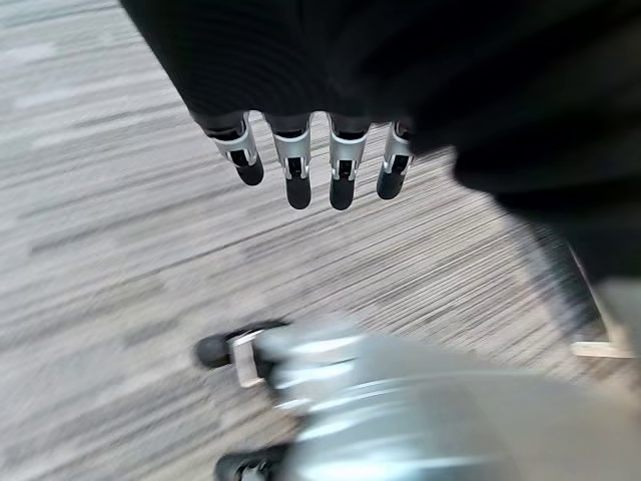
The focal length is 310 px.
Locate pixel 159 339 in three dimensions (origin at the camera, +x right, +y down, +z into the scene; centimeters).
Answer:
(-29.2, 14.1, 54.9)

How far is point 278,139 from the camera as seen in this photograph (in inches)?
4.77

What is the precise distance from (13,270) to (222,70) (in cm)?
69.3

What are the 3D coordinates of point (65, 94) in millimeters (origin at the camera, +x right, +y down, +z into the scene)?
(-523, -328, 625)

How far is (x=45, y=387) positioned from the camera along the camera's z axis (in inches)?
19.60

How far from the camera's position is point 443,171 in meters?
0.699

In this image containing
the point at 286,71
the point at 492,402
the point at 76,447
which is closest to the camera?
the point at 286,71

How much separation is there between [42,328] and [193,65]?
25.61 inches

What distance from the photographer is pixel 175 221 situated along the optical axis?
0.597 metres

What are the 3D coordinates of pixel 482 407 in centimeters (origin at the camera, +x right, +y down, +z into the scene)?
(12.8, 12.3, 25.9)

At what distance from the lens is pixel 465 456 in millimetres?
228

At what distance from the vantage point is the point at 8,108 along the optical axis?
0.597 m

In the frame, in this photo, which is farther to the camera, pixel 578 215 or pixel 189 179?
pixel 189 179

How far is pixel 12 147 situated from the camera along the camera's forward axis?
57.9 cm

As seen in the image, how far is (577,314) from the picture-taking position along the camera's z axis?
0.701 meters

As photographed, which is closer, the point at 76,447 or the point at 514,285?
the point at 76,447

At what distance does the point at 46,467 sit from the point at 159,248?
0.379 meters

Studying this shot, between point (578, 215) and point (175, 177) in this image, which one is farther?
point (175, 177)

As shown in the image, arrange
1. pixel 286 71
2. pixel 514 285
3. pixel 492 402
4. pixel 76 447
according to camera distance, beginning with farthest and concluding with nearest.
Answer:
pixel 514 285 > pixel 76 447 > pixel 492 402 > pixel 286 71

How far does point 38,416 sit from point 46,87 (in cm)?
61.6

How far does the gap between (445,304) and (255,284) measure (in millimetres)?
381

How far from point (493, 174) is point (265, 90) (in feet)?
0.176

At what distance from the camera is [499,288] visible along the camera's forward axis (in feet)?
2.199
